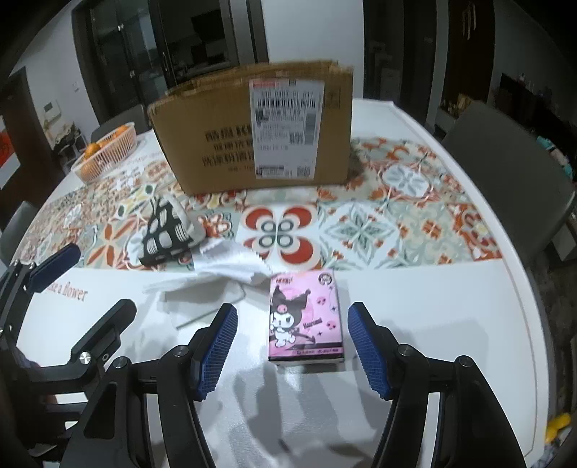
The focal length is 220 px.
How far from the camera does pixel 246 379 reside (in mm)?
153

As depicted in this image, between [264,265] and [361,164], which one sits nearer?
[264,265]

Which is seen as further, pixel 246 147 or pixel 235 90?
pixel 246 147

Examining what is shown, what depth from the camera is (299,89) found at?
0.178 metres

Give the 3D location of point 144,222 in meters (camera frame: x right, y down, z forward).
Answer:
(-0.222, -0.038, 0.281)

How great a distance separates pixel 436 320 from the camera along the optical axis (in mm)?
164

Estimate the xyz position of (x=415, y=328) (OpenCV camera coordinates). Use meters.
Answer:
(0.108, 0.070, 0.164)

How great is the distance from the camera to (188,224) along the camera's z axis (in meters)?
0.202

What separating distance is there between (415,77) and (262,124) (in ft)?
10.737

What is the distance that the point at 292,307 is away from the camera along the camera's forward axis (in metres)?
0.159

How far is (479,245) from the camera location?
0.204m

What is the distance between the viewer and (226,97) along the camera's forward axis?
18.3 cm

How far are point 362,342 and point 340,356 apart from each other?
5.2 cm

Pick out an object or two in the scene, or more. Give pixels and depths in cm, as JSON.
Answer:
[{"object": "patterned runner", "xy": [397, 223], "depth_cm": 23.5}, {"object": "table", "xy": [415, 324], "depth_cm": 16.6}, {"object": "pink cartoon tissue pack", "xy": [305, 317], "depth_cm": 15.4}]

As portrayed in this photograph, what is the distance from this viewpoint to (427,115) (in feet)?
6.420

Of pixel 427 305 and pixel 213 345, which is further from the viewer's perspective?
pixel 427 305

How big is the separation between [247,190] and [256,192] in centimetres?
1.3

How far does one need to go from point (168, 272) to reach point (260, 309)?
119mm
